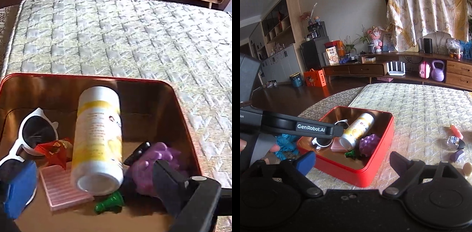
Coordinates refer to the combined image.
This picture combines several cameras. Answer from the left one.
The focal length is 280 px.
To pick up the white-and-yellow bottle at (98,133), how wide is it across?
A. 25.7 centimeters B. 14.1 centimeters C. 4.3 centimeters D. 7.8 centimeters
C. 4.3 centimeters
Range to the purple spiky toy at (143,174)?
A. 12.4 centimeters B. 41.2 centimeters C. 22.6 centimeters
C. 22.6 centimeters
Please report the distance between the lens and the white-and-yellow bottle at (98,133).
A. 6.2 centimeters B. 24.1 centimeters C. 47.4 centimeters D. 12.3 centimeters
B. 24.1 centimeters
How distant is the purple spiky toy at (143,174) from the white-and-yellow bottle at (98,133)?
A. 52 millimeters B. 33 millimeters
A. 52 millimeters
